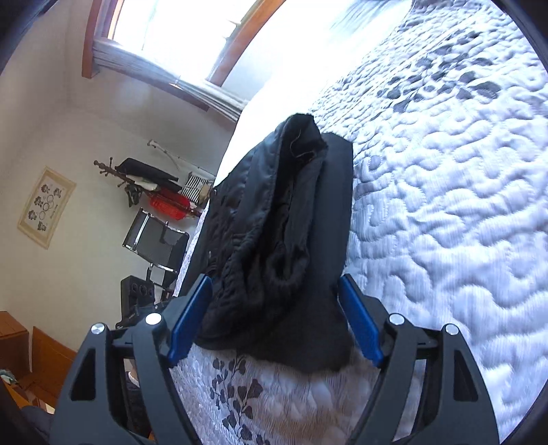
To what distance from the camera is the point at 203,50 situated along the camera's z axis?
1514 millimetres

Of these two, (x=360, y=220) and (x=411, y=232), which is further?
(x=360, y=220)

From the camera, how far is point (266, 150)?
0.509 feet

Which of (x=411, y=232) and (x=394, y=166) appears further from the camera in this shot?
(x=394, y=166)

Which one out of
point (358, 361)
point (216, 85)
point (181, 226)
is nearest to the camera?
point (358, 361)

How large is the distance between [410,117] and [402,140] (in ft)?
0.101

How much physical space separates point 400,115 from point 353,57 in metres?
0.309

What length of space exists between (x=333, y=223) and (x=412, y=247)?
0.188ft

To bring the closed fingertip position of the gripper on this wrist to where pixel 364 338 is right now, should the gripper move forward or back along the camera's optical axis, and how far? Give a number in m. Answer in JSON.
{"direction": "back", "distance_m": 0.053}

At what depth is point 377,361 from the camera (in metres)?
0.060

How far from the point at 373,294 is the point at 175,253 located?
7.469 ft

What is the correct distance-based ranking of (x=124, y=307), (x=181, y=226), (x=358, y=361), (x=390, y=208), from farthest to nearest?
(x=181, y=226), (x=124, y=307), (x=390, y=208), (x=358, y=361)

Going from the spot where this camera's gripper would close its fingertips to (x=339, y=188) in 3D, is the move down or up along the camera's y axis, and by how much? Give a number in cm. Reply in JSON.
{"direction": "up", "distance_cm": 6.4}

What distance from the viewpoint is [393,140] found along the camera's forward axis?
0.168m

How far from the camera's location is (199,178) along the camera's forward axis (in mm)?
2805

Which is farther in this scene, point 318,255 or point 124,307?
point 124,307

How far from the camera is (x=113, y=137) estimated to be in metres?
2.118

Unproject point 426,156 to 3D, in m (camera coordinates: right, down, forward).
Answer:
(0.118, -0.053, 0.126)

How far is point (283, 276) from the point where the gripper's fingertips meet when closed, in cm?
0.7

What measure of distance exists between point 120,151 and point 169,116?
865mm

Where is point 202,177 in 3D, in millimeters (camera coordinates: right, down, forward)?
(-1051, -690, 2902)

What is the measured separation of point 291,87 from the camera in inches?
26.14

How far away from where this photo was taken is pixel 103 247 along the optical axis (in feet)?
6.290

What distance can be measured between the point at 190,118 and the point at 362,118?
103.61 inches

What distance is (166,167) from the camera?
103.71 inches

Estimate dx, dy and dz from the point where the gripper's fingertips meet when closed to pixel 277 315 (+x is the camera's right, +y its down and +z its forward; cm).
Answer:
(0.1, 2.5, 0.6)

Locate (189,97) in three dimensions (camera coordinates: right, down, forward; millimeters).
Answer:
(-996, -1482, 1974)
